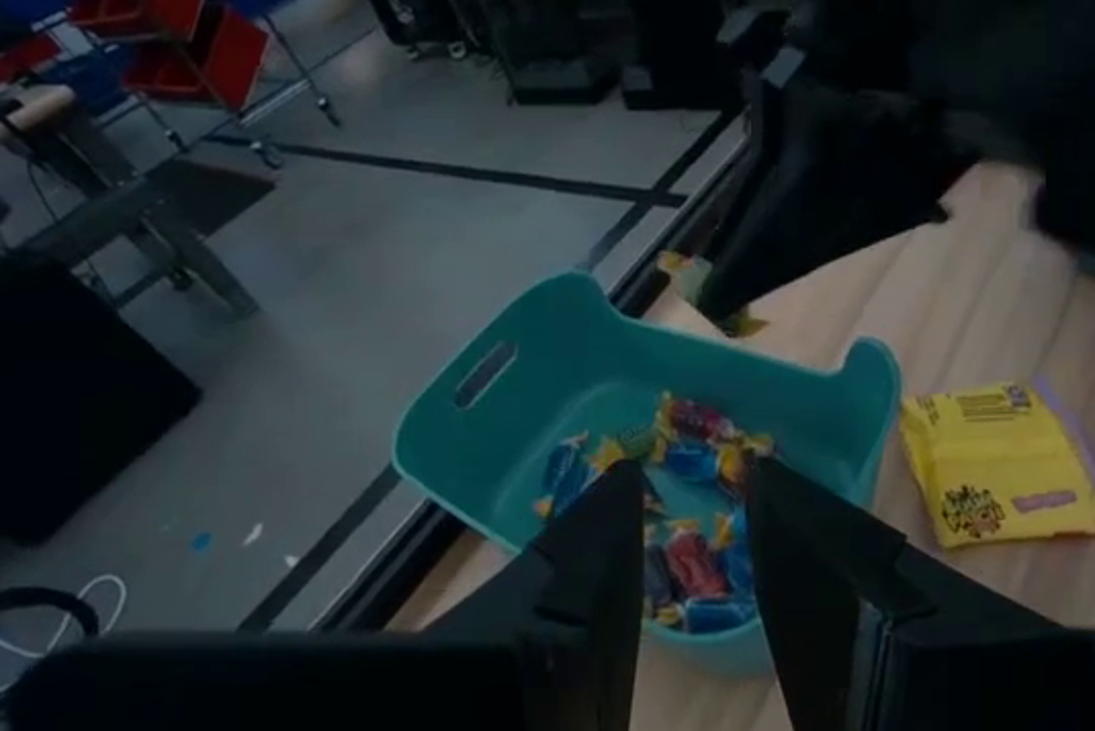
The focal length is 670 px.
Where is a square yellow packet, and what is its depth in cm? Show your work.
Position in the image: (1010, 478)
Edge pixels: (912, 471), (1090, 455)
Apparent size = √((1090 - 912)² + (471 - 455)²) = 179 px
Actual size ≈ 7.3 cm
Distance = focal length · actual size / apparent size = 670 · 7.3 / 179 = 27.3 cm
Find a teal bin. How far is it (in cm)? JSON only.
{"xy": [563, 371], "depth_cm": 37.8}
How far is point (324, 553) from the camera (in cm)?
150.3
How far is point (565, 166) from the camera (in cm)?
244.7
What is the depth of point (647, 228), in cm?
202.2
